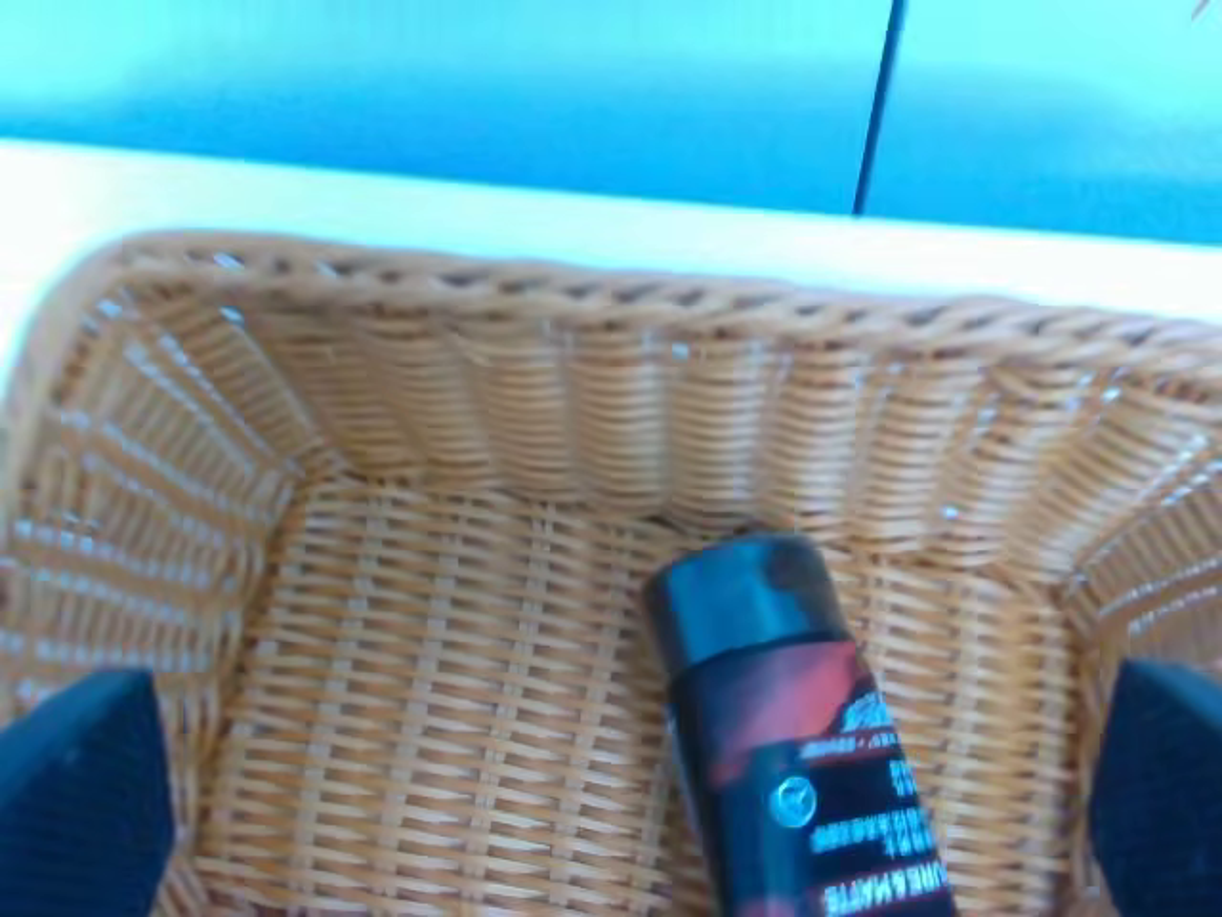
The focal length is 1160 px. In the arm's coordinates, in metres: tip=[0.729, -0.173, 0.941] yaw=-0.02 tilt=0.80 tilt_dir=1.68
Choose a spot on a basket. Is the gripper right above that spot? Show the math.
Basket: pixel (358, 491)
Spot straight below the gripper: (691, 854)
Gap right in the image ≈ -0.091 m
Gap up in the image ≈ 0.097 m
Image right, in the arm's axes = (cos(yaw), sin(yaw)) = (cos(-0.02), sin(-0.02)) = (1.000, -0.020)
Image up, in the arm's axes = (-sin(yaw), cos(yaw)) = (0.020, 1.000)
Move = gap right × image right + gap up × image up = -0.091 × (1.000, -0.020) + 0.097 × (0.020, 1.000) = (-0.089, 0.099) m
Target = tip + move = (0.729, -0.173) + (-0.089, 0.099) = (0.640, -0.074) m
Length of the move = √((-0.089)² + 0.099²) = 0.133 m
Lined up (within 0.02 m)? 0.133 ≥ 0.02, so no
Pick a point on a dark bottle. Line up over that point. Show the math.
Dark bottle: pixel (808, 812)
Spot straight below the gripper: (691, 854)
Gap right in the image ≈ 0.025 m
Gap up in the image ≈ 0.006 m
Image right, in the arm's axes = (cos(yaw), sin(yaw)) = (cos(-0.02), sin(-0.02)) = (1.000, -0.020)
Image up, in the arm's axes = (-sin(yaw), cos(yaw)) = (0.020, 1.000)
Move = gap right × image right + gap up × image up = 0.025 × (1.000, -0.020) + 0.006 × (0.020, 1.000) = (0.025, 0.005) m
Target = tip + move = (0.729, -0.173) + (0.025, 0.005) = (0.754, -0.168) m
Length of the move = √(0.025² + 0.005²) = 0.025 m
Already lined up (within 0.02 m)? 0.025 ≥ 0.02, so no
